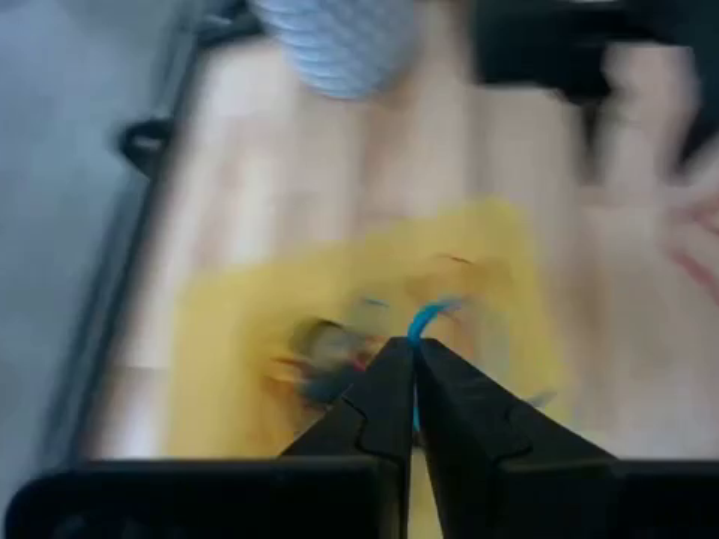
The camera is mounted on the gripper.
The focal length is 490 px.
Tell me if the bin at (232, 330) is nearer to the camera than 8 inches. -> no
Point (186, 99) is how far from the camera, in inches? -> 21.9 inches
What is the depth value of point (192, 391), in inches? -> 15.5 inches
